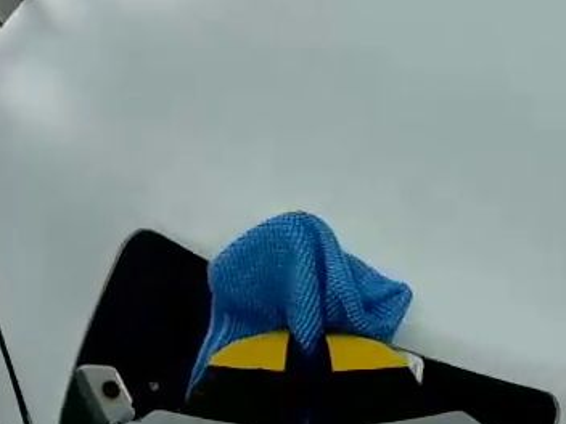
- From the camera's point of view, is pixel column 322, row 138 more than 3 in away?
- yes
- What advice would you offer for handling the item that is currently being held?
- Grip the fabric firmly at a fold and lift it slowly so that it does not slip.
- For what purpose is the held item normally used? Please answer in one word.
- Cleaning
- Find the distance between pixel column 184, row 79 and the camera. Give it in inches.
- around 7.9 in
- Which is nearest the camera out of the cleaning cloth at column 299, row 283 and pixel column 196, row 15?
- the cleaning cloth at column 299, row 283
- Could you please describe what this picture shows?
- A gripper with yellow and black jaws is holding a crumpled blue cloth over a plain white surface.
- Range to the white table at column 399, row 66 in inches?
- around 6.6 in
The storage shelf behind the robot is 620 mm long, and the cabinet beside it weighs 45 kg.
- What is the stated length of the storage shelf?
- The storage shelf is 620 mm long.
